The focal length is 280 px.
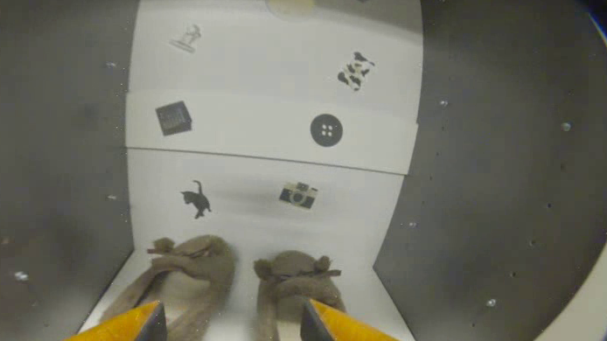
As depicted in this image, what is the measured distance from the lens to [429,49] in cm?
28.8

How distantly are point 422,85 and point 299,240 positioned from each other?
0.264 m

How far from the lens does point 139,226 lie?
29.2 cm

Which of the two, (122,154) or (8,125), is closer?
(8,125)

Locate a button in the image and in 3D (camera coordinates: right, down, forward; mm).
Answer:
(325, 129), at (25, -50, 301)

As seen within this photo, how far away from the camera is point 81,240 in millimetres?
179

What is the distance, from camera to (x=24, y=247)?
0.103 metres

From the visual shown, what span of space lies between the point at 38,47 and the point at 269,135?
0.235 meters

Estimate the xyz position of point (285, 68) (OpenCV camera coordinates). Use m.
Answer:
(-0.013, -0.121, 0.276)

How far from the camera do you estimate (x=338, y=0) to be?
10.35 inches

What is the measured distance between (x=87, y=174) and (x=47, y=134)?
71 mm

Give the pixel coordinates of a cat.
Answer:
(195, 198)

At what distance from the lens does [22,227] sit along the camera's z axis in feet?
0.342

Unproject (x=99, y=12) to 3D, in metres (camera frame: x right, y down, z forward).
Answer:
(-0.157, -0.166, 0.155)

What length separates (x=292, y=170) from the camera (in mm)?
307

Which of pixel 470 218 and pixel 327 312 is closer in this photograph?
pixel 327 312

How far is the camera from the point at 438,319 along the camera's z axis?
0.708 feet

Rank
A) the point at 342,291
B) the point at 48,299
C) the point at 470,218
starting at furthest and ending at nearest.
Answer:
the point at 342,291
the point at 470,218
the point at 48,299

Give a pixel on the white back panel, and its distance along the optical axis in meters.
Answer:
(269, 80), 0.276 meters

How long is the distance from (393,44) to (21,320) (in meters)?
0.452
